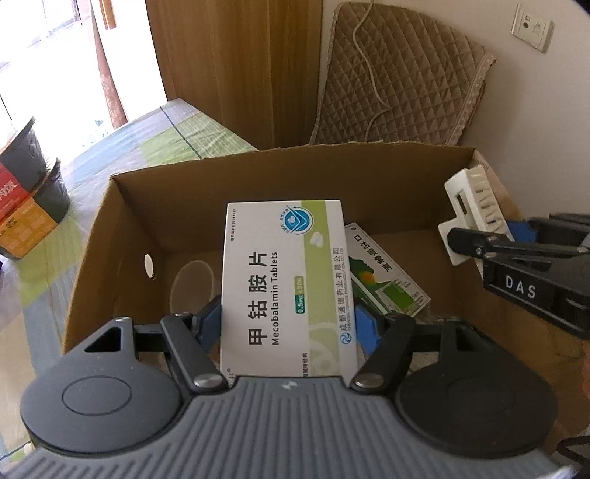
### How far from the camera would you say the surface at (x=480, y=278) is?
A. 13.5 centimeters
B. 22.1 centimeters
B.

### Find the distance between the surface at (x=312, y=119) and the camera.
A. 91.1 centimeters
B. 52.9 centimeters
A.

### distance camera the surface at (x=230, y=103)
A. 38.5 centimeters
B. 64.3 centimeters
B.

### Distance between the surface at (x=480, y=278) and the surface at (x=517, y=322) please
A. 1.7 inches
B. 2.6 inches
B.

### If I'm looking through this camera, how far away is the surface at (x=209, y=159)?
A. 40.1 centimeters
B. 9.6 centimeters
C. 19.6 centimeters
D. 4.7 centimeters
C.

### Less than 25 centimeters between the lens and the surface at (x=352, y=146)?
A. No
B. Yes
B.

